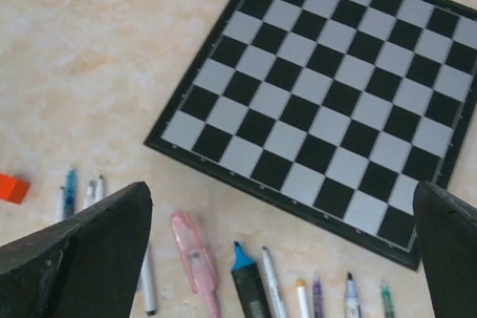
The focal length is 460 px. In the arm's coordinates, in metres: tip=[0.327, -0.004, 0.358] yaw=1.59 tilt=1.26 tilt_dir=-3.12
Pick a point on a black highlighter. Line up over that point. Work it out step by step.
Black highlighter: at (246, 274)
Spot straight below the gripper: (287, 270)
Error right in the image ≈ -0.040 m
Error up in the image ≈ -0.004 m
Image right, in the arm's axes = (cos(yaw), sin(yaw)) = (cos(1.59), sin(1.59)) = (-0.019, 1.000)
Image up, in the arm's axes = (-sin(yaw), cos(yaw)) = (-1.000, -0.019)
Move = error right · image right + error up · image up = -0.040 · (-0.019, 1.000) + (-0.004) · (-1.000, -0.019) = (0.005, -0.040) m
Target = tip + move = (0.327, -0.004) + (0.005, -0.040) = (0.332, -0.044) m
Length of the move = √(0.005² + (-0.040)²) = 0.040 m
Lined up before moving (within 0.02 m)? 0.040 ≥ 0.02, so no
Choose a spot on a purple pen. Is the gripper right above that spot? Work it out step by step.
Purple pen: at (318, 284)
Spot straight below the gripper: (287, 270)
Error right in the image ≈ 0.032 m
Error up in the image ≈ -0.015 m
Image right, in the arm's axes = (cos(yaw), sin(yaw)) = (cos(1.59), sin(1.59)) = (-0.019, 1.000)
Image up, in the arm's axes = (-sin(yaw), cos(yaw)) = (-1.000, -0.019)
Move = error right · image right + error up · image up = 0.032 · (-0.019, 1.000) + (-0.015) · (-1.000, -0.019) = (0.014, 0.032) m
Target = tip + move = (0.327, -0.004) + (0.014, 0.032) = (0.341, 0.028) m
Length of the move = √(0.014² + 0.032²) = 0.035 m
Lined up (within 0.02 m)? 0.035 ≥ 0.02, so no
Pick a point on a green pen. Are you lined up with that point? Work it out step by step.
Green pen: at (385, 290)
Spot straight below the gripper: (287, 270)
Error right in the image ≈ 0.100 m
Error up in the image ≈ -0.019 m
Image right, in the arm's axes = (cos(yaw), sin(yaw)) = (cos(1.59), sin(1.59)) = (-0.019, 1.000)
Image up, in the arm's axes = (-sin(yaw), cos(yaw)) = (-1.000, -0.019)
Move = error right · image right + error up · image up = 0.100 · (-0.019, 1.000) + (-0.019) · (-1.000, -0.019) = (0.017, 0.100) m
Target = tip + move = (0.327, -0.004) + (0.017, 0.100) = (0.344, 0.096) m
Length of the move = √(0.017² + 0.100²) = 0.101 m
Lined up (within 0.02 m)? 0.101 ≥ 0.02, so no
